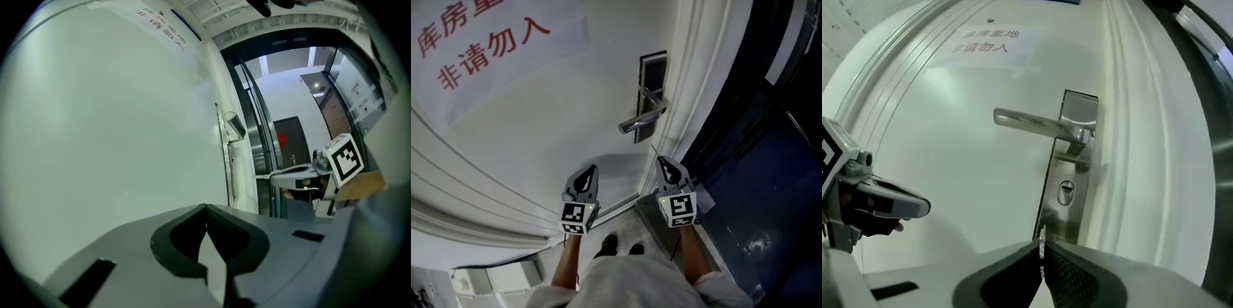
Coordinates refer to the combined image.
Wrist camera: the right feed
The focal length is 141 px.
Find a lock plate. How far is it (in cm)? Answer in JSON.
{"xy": [1079, 108], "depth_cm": 24.9}
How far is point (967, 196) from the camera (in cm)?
22.3
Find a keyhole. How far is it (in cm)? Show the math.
Pixel: (1065, 189)
Edge pixels: (1066, 181), (1066, 205)
Span in pixels = 205 - 181 = 24 px
True span ≈ 3.7 cm
Distance = focal length × true span / span in pixels = 141 × 3.7 / 24 = 21.7 cm
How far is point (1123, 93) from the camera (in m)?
0.23
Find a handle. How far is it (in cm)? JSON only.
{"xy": [1033, 122], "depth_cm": 17.2}
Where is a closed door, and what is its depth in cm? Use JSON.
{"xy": [929, 145], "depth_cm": 23.3}
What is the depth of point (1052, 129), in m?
0.17
